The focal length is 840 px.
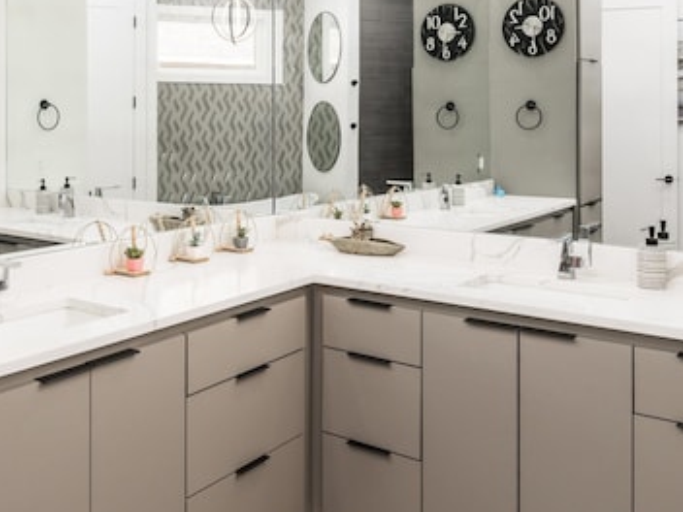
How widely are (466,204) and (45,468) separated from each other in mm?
1787

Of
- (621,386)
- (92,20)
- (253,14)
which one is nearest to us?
(621,386)

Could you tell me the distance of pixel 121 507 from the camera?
1.95m

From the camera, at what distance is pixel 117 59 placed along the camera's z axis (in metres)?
2.75

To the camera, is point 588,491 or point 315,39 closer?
point 588,491

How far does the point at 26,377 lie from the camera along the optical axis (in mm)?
1690

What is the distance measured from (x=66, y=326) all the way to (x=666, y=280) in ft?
5.66

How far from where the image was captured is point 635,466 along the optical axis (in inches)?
85.2

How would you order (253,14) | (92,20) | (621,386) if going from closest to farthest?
(621,386) → (92,20) → (253,14)

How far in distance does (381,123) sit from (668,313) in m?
1.34

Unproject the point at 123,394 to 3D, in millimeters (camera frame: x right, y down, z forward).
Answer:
(-516, 329, 1939)

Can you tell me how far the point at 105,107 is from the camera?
273cm

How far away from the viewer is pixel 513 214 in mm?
2900

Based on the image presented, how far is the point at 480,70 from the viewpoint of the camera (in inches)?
117

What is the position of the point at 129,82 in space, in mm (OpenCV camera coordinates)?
(-722, -592, 2799)

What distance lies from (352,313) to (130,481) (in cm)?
89

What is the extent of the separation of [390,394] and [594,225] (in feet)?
2.74

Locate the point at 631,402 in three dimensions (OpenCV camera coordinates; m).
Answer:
(0.70, 0.36, 2.15)

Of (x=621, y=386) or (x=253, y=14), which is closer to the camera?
(x=621, y=386)

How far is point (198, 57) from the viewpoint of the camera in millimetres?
3045

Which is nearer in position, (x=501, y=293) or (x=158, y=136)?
(x=501, y=293)

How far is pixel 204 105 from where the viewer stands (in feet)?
10.2

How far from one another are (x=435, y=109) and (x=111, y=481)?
1789 millimetres
